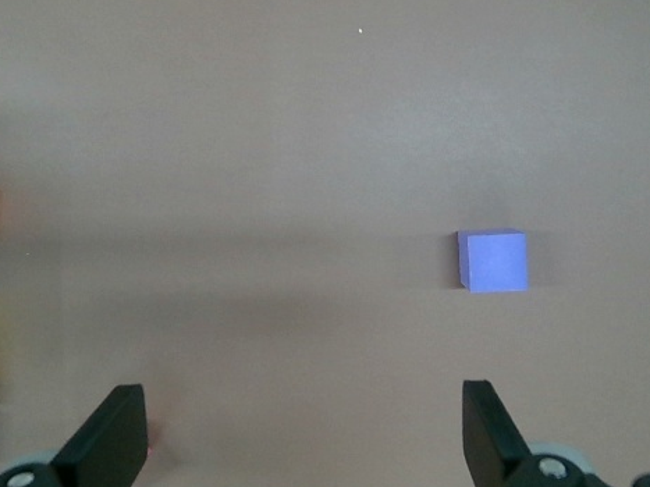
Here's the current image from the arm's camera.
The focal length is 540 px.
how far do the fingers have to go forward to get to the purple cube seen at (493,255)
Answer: 0.387 metres.
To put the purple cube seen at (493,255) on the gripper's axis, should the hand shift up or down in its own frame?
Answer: Down.
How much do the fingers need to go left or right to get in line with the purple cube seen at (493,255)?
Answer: 0.172 metres right.
